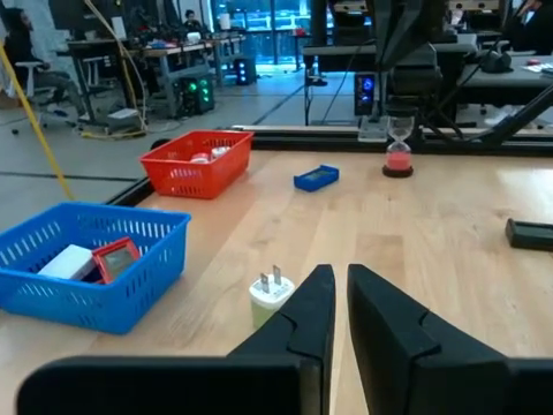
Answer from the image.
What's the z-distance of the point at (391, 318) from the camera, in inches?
2.7 in

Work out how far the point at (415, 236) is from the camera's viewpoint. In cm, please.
39.3 cm

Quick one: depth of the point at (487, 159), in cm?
57.8 cm

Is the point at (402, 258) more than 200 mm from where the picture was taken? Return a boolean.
true

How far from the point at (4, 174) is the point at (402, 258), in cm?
371.7 cm

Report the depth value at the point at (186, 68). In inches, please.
173.7 in

